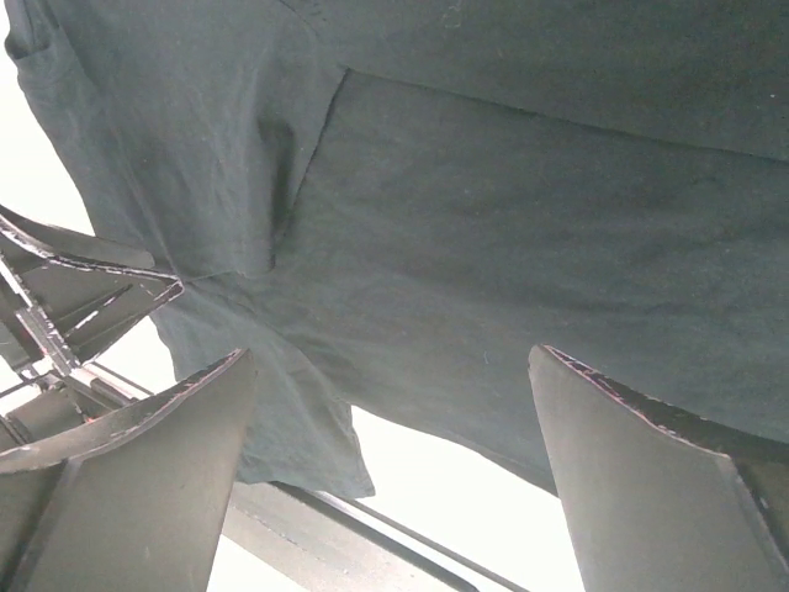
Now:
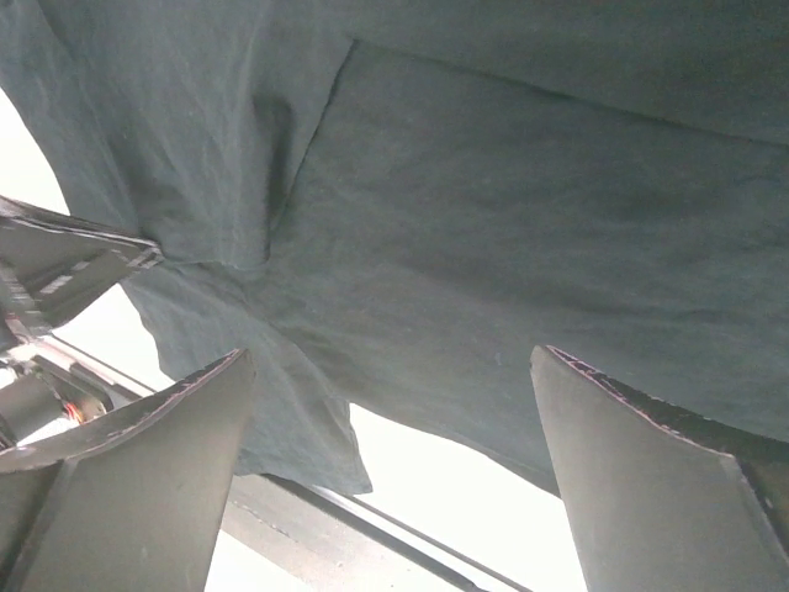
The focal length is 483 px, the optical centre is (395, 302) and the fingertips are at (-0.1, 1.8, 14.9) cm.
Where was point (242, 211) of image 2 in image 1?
[248, 224]
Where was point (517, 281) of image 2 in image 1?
[498, 283]
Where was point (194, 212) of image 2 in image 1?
[206, 229]
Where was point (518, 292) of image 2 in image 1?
[500, 293]
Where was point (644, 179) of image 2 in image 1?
[607, 184]
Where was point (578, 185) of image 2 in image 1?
[551, 192]
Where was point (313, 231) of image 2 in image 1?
[314, 242]
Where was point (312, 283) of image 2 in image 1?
[314, 291]
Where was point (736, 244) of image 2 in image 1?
[690, 241]
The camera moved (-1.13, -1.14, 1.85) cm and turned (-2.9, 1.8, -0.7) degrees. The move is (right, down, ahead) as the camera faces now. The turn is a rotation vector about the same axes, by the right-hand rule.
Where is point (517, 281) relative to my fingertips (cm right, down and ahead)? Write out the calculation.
In image 1: (498, 283)
Lens distortion: small
Without the rotation = (498, 283) rotated by (2.9, -1.8, 0.7) degrees = (483, 260)
Disparity in x = 483 - 517 = -34 px
Pixels from centre = 483 - 395 = 88 px
Depth = (focal length * move right - pixels from centre * move ahead) / disparity = (483 * (-1.13) - 88 * 1.85) / (-34) = (-545.79 - 162.8) / (-34) = -708.59 / (-34) = 20.8 cm
Right of the camera = (x - centre x) * depth / focal length = (517 - 395) * 20.8 / 483 = 5.3 cm
Down from the camera = (y - centre y) * depth / focal length = (281 - 302) * 20.8 / 483 = -0.9 cm
From the fingertips = (right, down, depth) - fingertips = (5.3, -0.9, 20.8) - (-0.1, 1.8, 14.9) = (5.4, -2.7, 5.9) cm
If I closed now, would that point be between the fingertips? no
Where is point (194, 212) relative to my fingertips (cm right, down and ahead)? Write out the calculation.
In image 1: (206, 229)
Lens distortion: small
Without the rotation = (206, 229) rotated by (2.9, -1.8, 0.7) degrees = (188, 200)
Disparity in y = 200 - 212 = -12 px
Pixels from centre = 200 - 302 = -102 px
Depth = (focal length * move down - pixels from centre * move ahead) / disparity = (483 * (-1.14) - (-102) * 1.85) / (-12) = (-550.62 - (-188.7)) / (-12) = -361.92 / (-12) = 30.2 cm
Right of the camera: about -12.7 cm
Down from the camera: about -5.7 cm
From the fingertips = (right, down, depth) - fingertips = (-12.7, -5.7, 30.2) - (-0.1, 1.8, 14.9) = (-12.6, -7.5, 15.3) cm
If I closed now, would that point be between the fingertips? no
